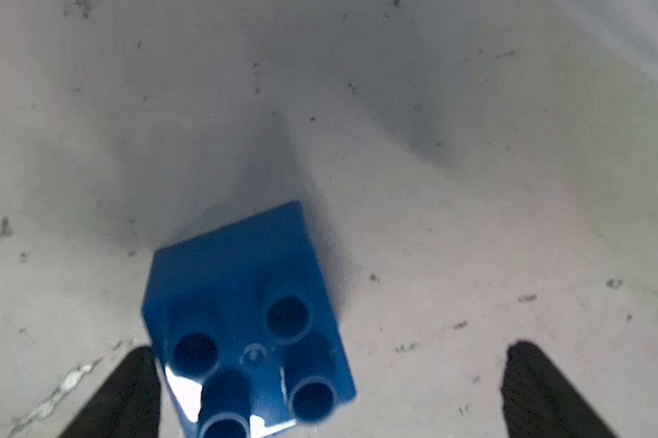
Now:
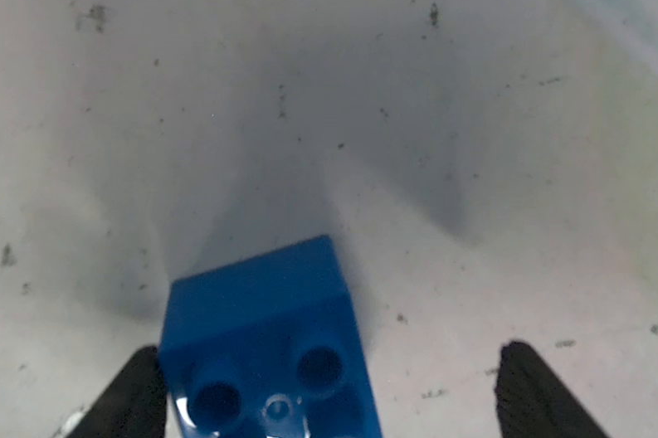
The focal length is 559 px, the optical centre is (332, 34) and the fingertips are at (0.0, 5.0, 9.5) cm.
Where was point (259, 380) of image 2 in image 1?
[234, 330]
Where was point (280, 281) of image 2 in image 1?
[253, 243]
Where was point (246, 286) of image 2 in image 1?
[226, 249]
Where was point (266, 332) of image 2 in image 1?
[238, 286]
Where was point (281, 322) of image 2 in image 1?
[253, 276]
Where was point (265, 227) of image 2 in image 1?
[243, 196]
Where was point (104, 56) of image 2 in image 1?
[90, 41]
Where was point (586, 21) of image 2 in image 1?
out of view
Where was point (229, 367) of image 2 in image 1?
[206, 319]
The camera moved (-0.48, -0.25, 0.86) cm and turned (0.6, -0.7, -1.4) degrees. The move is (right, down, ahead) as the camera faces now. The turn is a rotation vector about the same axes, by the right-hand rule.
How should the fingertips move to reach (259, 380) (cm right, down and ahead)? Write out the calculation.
Same point in image 1: (234, 330)
Lens distortion: small
Corrected for the turn = (234, 330) rotated by (-0.6, 0.7, 1.4) degrees = (233, 334)
Disparity in y = 334 - 380 = -46 px
Pixels from centre = 334 - 34 = 300 px
Depth = (focal length × move down - pixels from centre × move ahead) / disparity = (559 × (-0.25) - 300 × 0.86) / (-46) = (-139.75 - 258) / (-46) = -397.75 / (-46) = 8.6 cm
Right of the camera ≈ -1.1 cm
Down from the camera ≈ 5.0 cm
Offset = (right, down, depth) - fingertips = (-1.1, 5.0, 8.6) - (0.0, 5.0, 9.5) = (-1.1, 0.0, -0.9) cm
Between the fingers? yes
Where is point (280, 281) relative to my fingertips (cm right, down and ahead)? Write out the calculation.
Same point in image 1: (253, 243)
Lens distortion: small
Corrected for the turn = (253, 243) rotated by (-0.6, 0.7, 1.4) degrees = (254, 247)
Disparity in y = 247 - 281 = -34 px
Pixels from centre = 247 - 34 = 213 px
Depth = (focal length × move down - pixels from centre × move ahead) / disparity = (559 × (-0.25) - 213 × 0.86) / (-34) = (-139.75 - 183.18) / (-34) = -322.93 / (-34) = 9.5 cm
Right of the camera ≈ -0.9 cm
Down from the camera ≈ 3.9 cm
Offset = (right, down, depth) - fingertips = (-0.9, 3.9, 9.5) - (0.0, 5.0, 9.5) = (-0.9, -1.1, 0.0) cm
Between the fingers? maybe
